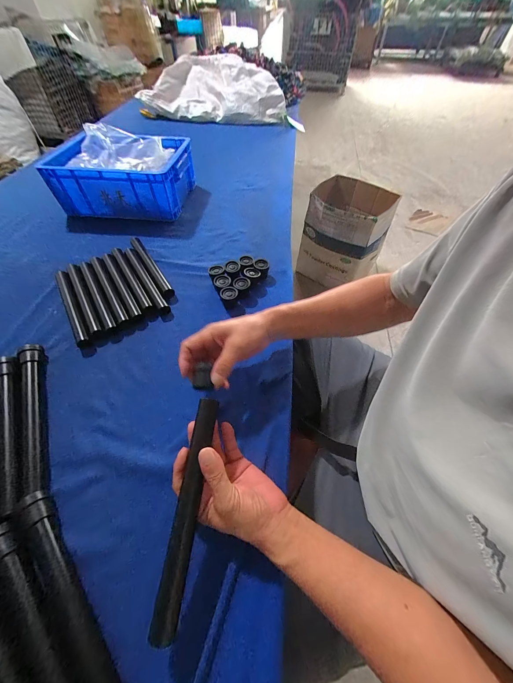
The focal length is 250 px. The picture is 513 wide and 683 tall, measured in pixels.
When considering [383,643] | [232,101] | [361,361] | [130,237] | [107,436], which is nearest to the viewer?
[383,643]

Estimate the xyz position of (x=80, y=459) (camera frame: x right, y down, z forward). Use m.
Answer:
(-0.250, 0.167, 0.350)

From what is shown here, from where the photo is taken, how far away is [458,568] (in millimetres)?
200

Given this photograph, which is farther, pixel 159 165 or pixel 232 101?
pixel 232 101

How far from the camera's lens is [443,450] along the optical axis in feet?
0.765

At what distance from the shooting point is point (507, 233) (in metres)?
0.221

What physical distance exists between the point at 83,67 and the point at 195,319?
8.319 feet

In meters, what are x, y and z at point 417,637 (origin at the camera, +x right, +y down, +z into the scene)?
(0.136, 0.249, 0.208)

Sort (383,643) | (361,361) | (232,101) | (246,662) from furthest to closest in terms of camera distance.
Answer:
(232,101)
(361,361)
(246,662)
(383,643)

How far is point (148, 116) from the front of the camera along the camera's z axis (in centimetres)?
112.0

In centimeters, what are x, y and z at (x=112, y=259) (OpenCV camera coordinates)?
(-31.8, -18.1, 54.8)

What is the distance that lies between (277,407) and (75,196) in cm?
72.7

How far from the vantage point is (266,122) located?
46.24 inches

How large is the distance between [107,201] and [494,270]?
2.594 ft

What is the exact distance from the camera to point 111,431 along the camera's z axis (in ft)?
1.227

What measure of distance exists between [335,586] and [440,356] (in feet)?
0.830

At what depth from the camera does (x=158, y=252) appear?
602mm

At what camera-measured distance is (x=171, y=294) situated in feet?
1.722

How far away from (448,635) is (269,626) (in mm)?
171

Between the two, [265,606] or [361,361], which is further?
[361,361]

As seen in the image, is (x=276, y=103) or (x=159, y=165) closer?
(x=159, y=165)

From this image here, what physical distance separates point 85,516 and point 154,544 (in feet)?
0.327

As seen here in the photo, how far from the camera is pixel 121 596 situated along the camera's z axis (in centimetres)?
27.5
